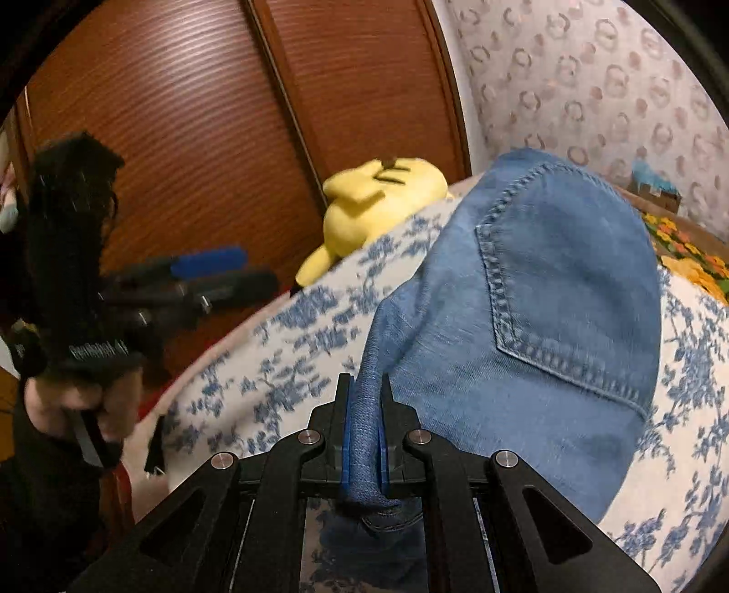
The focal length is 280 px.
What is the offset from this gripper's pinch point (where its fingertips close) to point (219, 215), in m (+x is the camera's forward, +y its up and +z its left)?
(0.586, 0.309, 0.411)

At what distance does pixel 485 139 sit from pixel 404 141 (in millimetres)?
893

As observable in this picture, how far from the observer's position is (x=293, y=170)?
79.8 cm

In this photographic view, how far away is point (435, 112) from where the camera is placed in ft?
3.33

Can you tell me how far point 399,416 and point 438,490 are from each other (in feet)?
0.11

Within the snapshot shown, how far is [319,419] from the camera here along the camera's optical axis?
8.1 centimetres

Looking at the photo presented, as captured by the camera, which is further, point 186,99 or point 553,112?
point 553,112

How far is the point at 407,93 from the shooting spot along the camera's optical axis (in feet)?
2.88

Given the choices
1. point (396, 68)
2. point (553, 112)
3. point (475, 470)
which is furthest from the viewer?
point (553, 112)

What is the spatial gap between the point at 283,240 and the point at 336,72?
1.981ft

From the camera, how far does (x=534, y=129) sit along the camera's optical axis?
1173mm

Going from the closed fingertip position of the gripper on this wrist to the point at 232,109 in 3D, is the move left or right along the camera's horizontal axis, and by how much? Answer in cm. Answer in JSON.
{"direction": "left", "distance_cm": 36.3}

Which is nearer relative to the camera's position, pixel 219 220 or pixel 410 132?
pixel 219 220

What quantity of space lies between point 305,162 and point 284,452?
92.0cm

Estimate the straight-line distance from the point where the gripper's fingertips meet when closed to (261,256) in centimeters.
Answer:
82.6

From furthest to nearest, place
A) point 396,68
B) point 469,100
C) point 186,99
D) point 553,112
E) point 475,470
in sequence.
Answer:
point 469,100
point 553,112
point 396,68
point 186,99
point 475,470

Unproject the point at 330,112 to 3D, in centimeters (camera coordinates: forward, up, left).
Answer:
(74.7, 63.2, 10.3)

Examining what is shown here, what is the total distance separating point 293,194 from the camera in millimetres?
835

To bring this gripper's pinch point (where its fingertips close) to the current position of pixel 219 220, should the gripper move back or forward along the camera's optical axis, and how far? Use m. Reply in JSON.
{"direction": "forward", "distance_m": 0.591}

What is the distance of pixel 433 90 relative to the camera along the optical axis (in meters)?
0.95

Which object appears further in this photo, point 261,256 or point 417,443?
point 261,256

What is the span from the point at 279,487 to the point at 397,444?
0.03 metres

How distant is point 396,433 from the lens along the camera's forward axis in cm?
7.4

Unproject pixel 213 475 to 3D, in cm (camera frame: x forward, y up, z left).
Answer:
(5.0, -3.7, 3.4)

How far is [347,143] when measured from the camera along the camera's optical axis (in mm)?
843

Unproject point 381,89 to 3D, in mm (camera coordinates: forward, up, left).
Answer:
(806, 807, -71)

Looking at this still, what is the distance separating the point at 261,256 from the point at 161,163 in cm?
44.0
